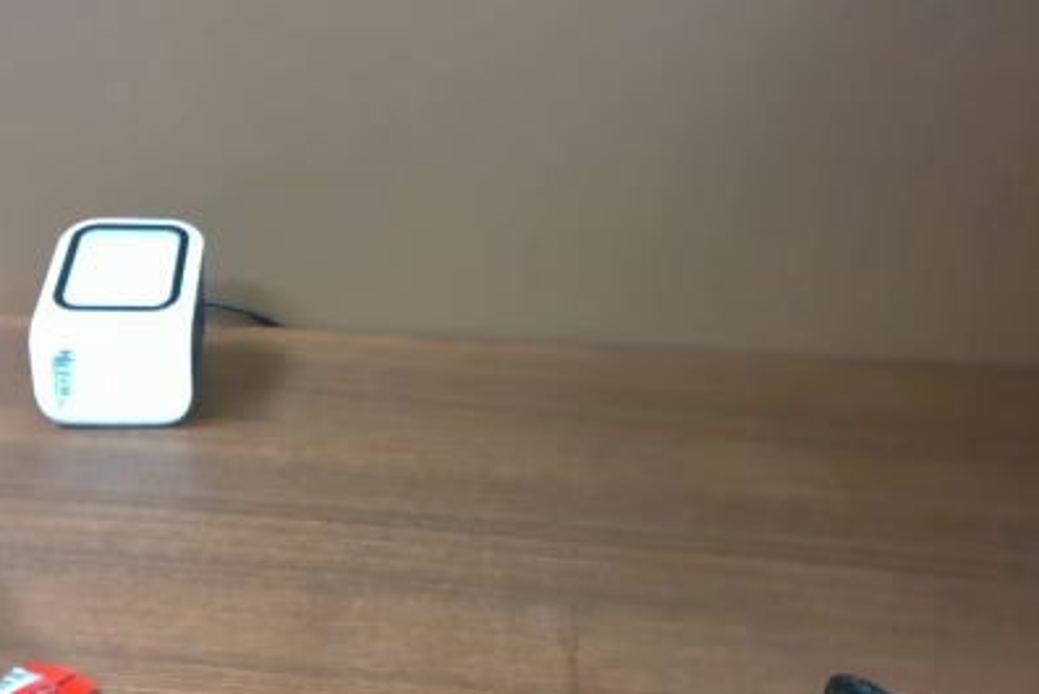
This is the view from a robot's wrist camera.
To centre the white scanner in the next shot, should the wrist yaw left or right?

Left.

Viewing this photo on a small screen that starts at the top and scrolls down, which of the white scanner or the thin red packet located at (40,692) comes into view first?

The white scanner.

Pushing the thin red packet located at (40,692) from its right side in the image, would it travel toward the middle or the edge of the photo?

The edge.

To tow the thin red packet located at (40,692) closer to the centre of the photo, which side of it should the rope be tied to, right or left?

Right.

If an ultrasonic sensor beside the lens pinged both, which echo would return last: the thin red packet located at (40,692) or the white scanner?

The white scanner.

Relative to the thin red packet located at (40,692), does the white scanner belong to the background or the foreground of the shot?

The background.

